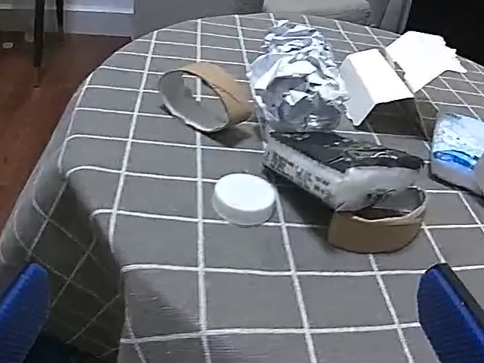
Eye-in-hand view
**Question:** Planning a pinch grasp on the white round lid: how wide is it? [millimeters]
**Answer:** It's about 30 millimeters across.

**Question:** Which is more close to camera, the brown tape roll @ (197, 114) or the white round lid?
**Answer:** The white round lid, it seems.

